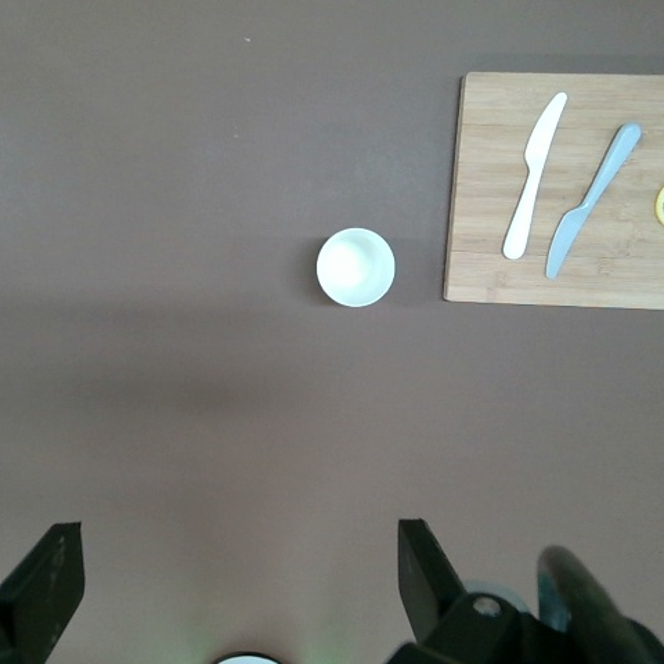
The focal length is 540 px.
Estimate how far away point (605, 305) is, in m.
0.589
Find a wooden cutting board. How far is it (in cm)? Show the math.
Pixel: (480, 180)
Edges: (579, 306), (585, 75)
Size in the image = √((585 - 579)² + (306 - 75)²) = 231 px
Real size ≈ 24.2 cm
Distance from the camera = focal length × real size / size in the image = 540 × 24.2 / 231 = 56.6 cm
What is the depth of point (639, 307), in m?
0.589
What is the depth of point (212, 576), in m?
0.683
